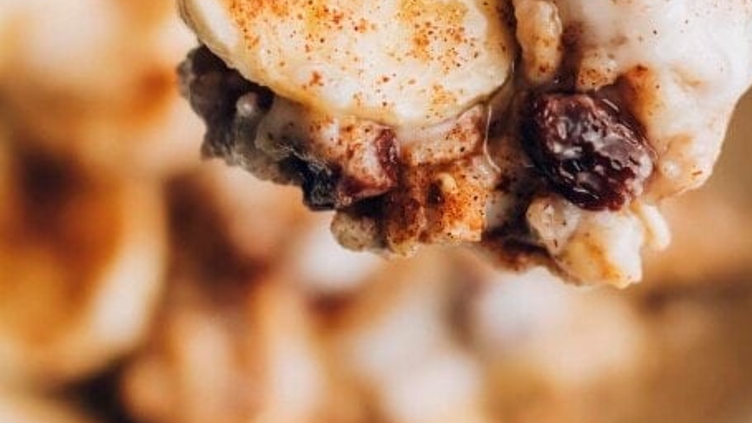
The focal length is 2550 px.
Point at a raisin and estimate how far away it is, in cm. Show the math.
Location: (585, 147)
Edges: (526, 99), (642, 190)
Size in pixels = √((642 - 526)² + (190 - 99)²) = 147 px
Real size ≈ 1.2 cm
Distance from the camera = focal length × real size / size in pixels = 2550 × 1.2 / 147 = 20.8 cm
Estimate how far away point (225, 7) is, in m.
0.215
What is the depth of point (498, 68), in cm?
22.3
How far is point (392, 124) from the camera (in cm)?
22.0
